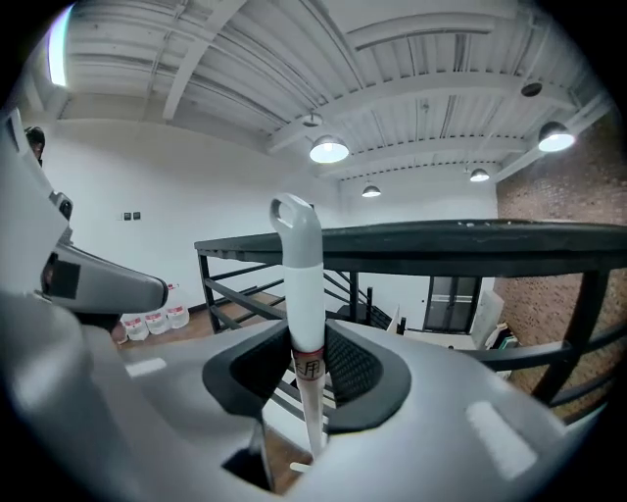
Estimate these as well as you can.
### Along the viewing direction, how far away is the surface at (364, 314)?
The camera is 433.9 cm from the surface at (364, 314).

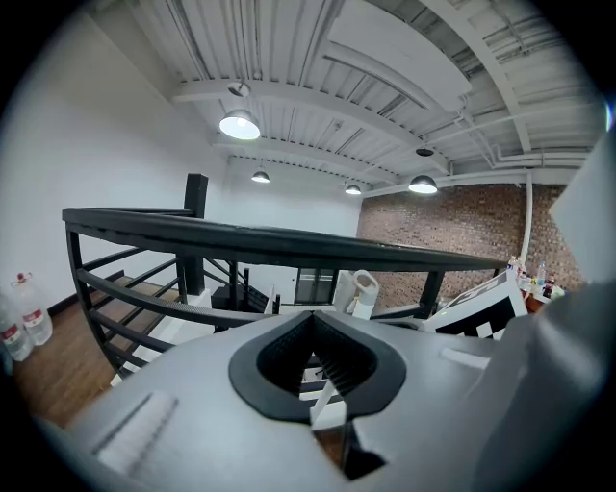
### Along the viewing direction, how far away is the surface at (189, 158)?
The camera is 224.6 cm from the surface at (189, 158).

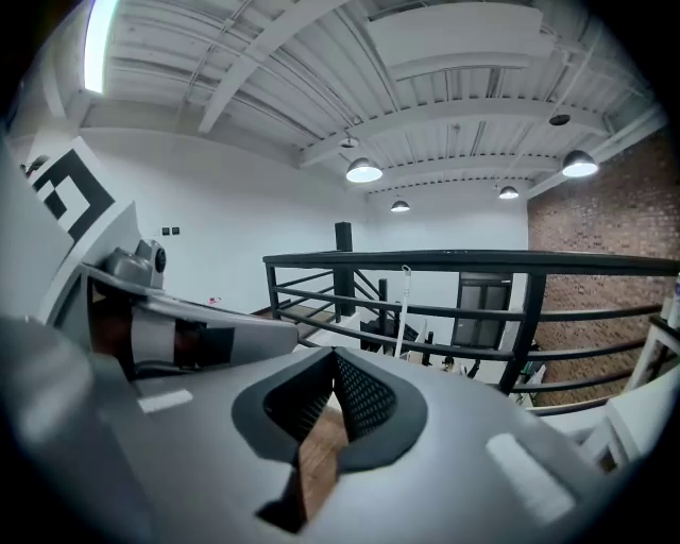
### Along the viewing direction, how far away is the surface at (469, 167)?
The camera is 274.6 cm from the surface at (469, 167).

